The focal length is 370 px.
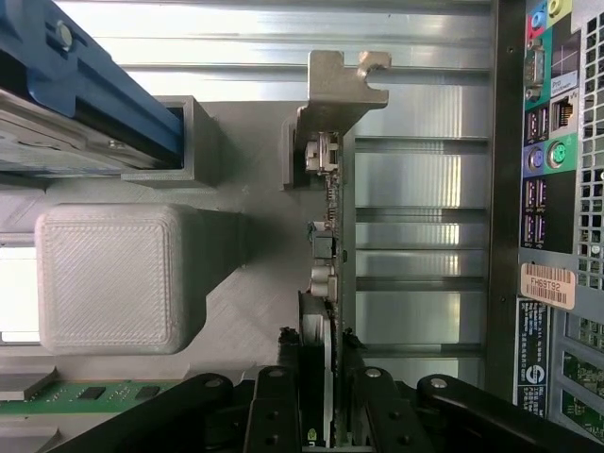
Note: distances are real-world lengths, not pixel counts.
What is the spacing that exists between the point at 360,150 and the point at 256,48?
82mm

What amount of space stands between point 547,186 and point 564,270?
41 mm

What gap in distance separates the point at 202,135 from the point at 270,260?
2.99 inches

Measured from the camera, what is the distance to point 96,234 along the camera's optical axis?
2.60 inches

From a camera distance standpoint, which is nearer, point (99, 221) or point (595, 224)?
point (99, 221)

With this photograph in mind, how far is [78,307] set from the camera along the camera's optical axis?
2.60 inches

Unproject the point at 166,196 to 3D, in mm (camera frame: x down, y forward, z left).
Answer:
(-19, 204, 74)

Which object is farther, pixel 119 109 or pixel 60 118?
pixel 119 109

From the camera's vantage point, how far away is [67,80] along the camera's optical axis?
85 millimetres

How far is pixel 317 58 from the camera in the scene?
0.329ft

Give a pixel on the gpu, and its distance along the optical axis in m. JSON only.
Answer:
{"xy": [326, 237], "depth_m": 0.143}

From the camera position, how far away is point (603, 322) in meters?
0.146

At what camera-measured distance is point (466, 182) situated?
0.215m

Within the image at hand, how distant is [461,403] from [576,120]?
0.454ft

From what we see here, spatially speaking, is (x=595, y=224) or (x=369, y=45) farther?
(x=369, y=45)

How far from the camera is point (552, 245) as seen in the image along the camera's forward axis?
0.173 meters

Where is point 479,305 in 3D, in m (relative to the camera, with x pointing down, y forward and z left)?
(0.044, 0.217, -0.105)

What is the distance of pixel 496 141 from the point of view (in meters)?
0.196
